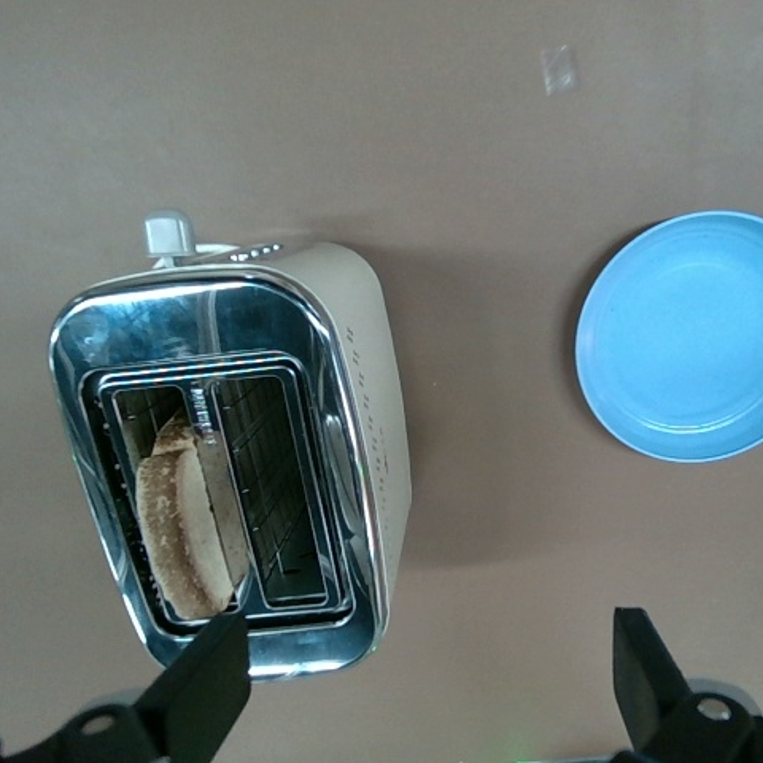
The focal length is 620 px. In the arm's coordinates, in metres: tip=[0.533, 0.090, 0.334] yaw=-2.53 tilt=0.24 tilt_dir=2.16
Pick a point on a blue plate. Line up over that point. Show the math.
Blue plate: pixel (703, 342)
Going straight down, the gripper lands at: (461, 328)
Offset right in the image: about 0.191 m
Offset up in the image: about -0.013 m
Image right, in the arm's axes = (cos(yaw), sin(yaw)) = (cos(-2.53), sin(-2.53)) = (-0.819, -0.574)
Image up, in the arm's axes = (-sin(yaw), cos(yaw)) = (0.574, -0.819)
Move = offset right * image right + offset up * image up = 0.191 * (-0.819, -0.574) + (-0.013) * (0.574, -0.819) = (-0.164, -0.099) m
Goal = tip + move = (0.533, 0.090) + (-0.164, -0.099) = (0.369, -0.009) m
Length of the move = sqrt((-0.164)^2 + (-0.099)^2) = 0.192 m
Lined up before the move (within 0.02 m)? 0.192 >= 0.02, so no
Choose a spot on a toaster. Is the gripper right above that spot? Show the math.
Toaster: pixel (263, 345)
Going straight down, the gripper lands at: (461, 328)
Offset right in the image: about -0.094 m
Offset up in the image: about 0.037 m (as if seen from straight overhead; perspective puts the point's pixel below the landing spot)
Image right, in the arm's axes = (cos(yaw), sin(yaw)) = (cos(-2.53), sin(-2.53)) = (-0.819, -0.574)
Image up, in the arm's axes = (-sin(yaw), cos(yaw)) = (0.574, -0.819)
Move = offset right * image right + offset up * image up = -0.094 * (-0.819, -0.574) + 0.037 * (0.574, -0.819) = (0.098, 0.024) m
Goal = tip + move = (0.533, 0.090) + (0.098, 0.024) = (0.631, 0.114) m
Length of the move = sqrt(0.098^2 + 0.024^2) = 0.101 m
Lined up (within 0.02 m)? 0.101 >= 0.02, so no
